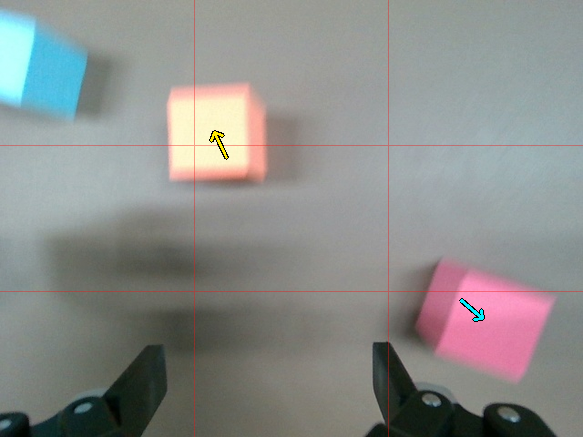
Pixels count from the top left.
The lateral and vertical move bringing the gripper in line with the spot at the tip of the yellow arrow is 0.044 m to the left and 0.111 m up.
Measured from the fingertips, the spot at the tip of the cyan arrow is 0.160 m away.
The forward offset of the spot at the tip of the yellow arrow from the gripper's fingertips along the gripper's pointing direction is 0.098 m.
